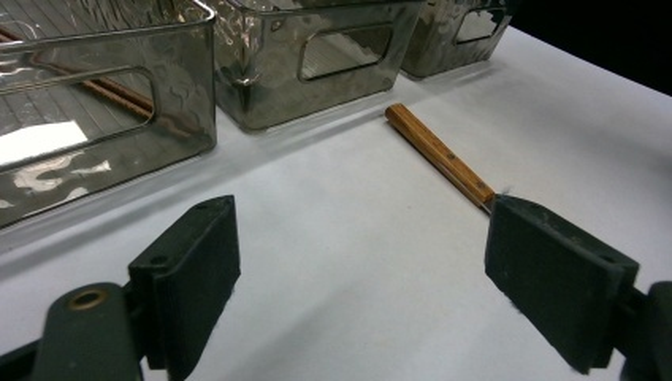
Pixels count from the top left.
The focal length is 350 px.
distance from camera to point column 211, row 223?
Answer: It's about 0.080 meters away.
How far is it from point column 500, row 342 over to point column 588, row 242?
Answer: Best guess: 0.108 meters.
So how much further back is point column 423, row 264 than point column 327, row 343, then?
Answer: Just about 0.038 meters.
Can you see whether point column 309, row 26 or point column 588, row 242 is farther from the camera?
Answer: Farther: point column 309, row 26
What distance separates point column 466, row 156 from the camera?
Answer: 0.256 meters.
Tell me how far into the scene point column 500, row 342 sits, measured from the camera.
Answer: About 0.157 meters from the camera.
